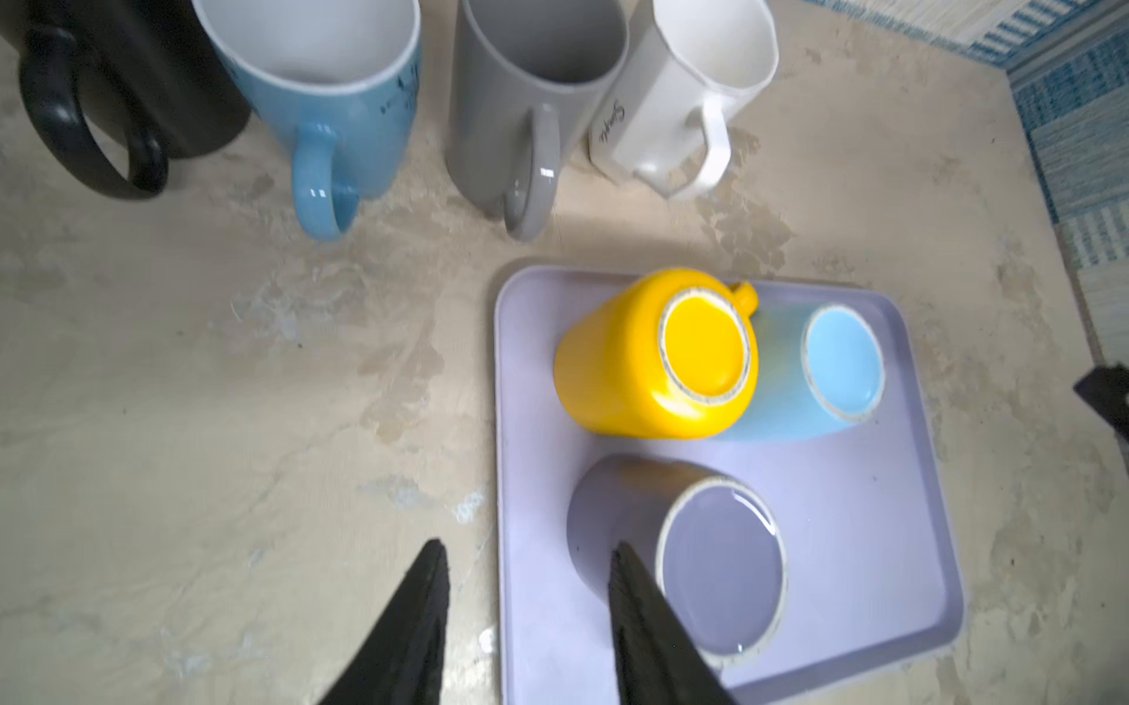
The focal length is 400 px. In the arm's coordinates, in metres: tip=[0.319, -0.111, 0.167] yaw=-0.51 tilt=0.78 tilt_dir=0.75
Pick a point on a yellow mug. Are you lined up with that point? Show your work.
Yellow mug: pixel (656, 361)
Spot straight below the gripper: (464, 502)
Offset right in the picture ≈ 0.069 m
Offset up in the picture ≈ 0.063 m
Picture right, in the arm's axes = (cos(yaw), sin(yaw)) = (cos(-0.51), sin(-0.51)) = (0.873, -0.488)
Picture up, in the arm's axes = (-sin(yaw), cos(yaw)) = (0.488, 0.873)
Move = offset right × picture right + offset up × picture up = 0.069 × (0.873, -0.488) + 0.063 × (0.488, 0.873) = (0.091, 0.021) m
Goal = tip + move = (0.319, -0.111) + (0.091, 0.021) = (0.410, -0.090) m
Distance to move = √(0.091² + 0.021²) = 0.093 m
Lined up (within 0.02 m)? 0.093 ≥ 0.02, so no
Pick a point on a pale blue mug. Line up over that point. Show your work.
Pale blue mug: pixel (821, 380)
Spot straight below the gripper: (464, 502)
Offset right in the picture ≈ 0.158 m
Offset up in the picture ≈ 0.057 m
Picture right, in the arm's axes = (cos(yaw), sin(yaw)) = (cos(-0.51), sin(-0.51)) = (0.873, -0.488)
Picture up, in the arm's axes = (-sin(yaw), cos(yaw)) = (0.488, 0.873)
Move = offset right × picture right + offset up × picture up = 0.158 × (0.873, -0.488) + 0.057 × (0.488, 0.873) = (0.166, -0.027) m
Goal = tip + move = (0.319, -0.111) + (0.166, -0.027) = (0.485, -0.138) m
Distance to move = √(0.166² + (-0.027)²) = 0.168 m
Lined up already (within 0.02 m)? 0.168 ≥ 0.02, so no
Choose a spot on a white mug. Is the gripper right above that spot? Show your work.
White mug: pixel (703, 54)
Spot straight below the gripper: (464, 502)
Offset right in the picture ≈ 0.129 m
Offset up in the picture ≈ 0.257 m
Picture right, in the arm's axes = (cos(yaw), sin(yaw)) = (cos(-0.51), sin(-0.51)) = (0.873, -0.488)
Picture up, in the arm's axes = (-sin(yaw), cos(yaw)) = (0.488, 0.873)
Move = offset right × picture right + offset up × picture up = 0.129 × (0.873, -0.488) + 0.257 × (0.488, 0.873) = (0.238, 0.161) m
Goal = tip + move = (0.319, -0.111) + (0.238, 0.161) = (0.557, 0.050) m
Distance to move = √(0.238² + 0.161²) = 0.287 m
Lined up (within 0.02 m)? 0.287 ≥ 0.02, so no
